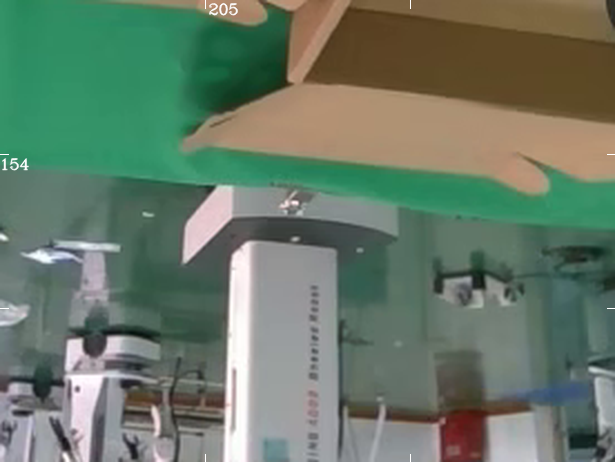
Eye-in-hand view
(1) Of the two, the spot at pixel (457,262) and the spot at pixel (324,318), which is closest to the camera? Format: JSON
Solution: {"value": "spot at pixel (324,318)"}
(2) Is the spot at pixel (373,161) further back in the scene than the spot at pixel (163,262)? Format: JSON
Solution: {"value": false}
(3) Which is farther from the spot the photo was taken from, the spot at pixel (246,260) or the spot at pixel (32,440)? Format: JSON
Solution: {"value": "spot at pixel (32,440)"}
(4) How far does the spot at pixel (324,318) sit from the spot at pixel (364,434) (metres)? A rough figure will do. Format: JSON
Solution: {"value_m": 5.0}
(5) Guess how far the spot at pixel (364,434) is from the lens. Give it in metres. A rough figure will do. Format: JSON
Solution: {"value_m": 7.4}
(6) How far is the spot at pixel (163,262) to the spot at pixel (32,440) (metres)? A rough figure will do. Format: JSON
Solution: {"value_m": 3.4}
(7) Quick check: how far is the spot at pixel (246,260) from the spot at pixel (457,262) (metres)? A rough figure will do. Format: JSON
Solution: {"value_m": 1.6}
